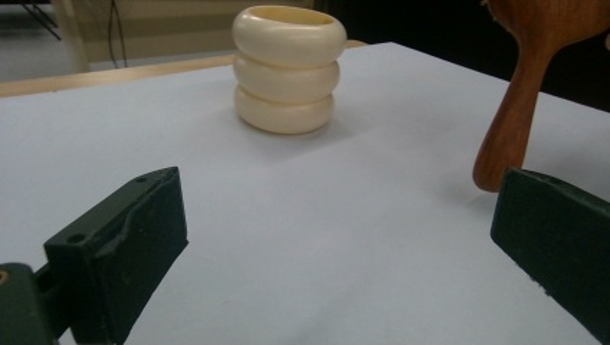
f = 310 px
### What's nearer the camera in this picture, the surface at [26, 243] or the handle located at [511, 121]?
the surface at [26, 243]

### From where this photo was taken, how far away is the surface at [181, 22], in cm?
Close to 139.6 centimetres.

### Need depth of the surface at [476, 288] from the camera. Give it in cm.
Looks like 18.9 centimetres.

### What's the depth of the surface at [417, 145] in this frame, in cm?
32.2 centimetres or so.

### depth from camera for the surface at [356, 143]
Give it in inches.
It's 12.3 inches away.

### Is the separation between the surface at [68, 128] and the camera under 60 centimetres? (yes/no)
yes

